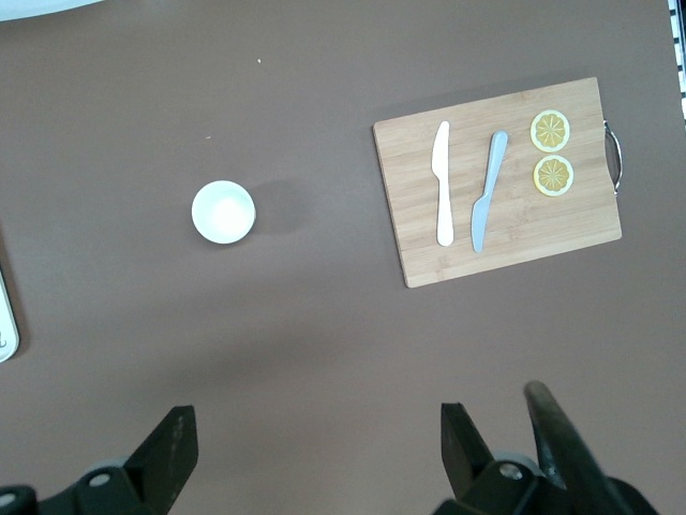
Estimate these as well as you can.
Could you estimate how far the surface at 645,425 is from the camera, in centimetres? I'd estimate 64.3 centimetres.
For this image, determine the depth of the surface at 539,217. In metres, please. Its depth is about 0.597 metres.
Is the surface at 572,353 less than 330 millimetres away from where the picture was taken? No
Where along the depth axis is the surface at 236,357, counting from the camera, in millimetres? About 600 millimetres from the camera.
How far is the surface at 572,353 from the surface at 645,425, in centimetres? Around 17.1 centimetres.
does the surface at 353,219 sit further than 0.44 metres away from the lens Yes
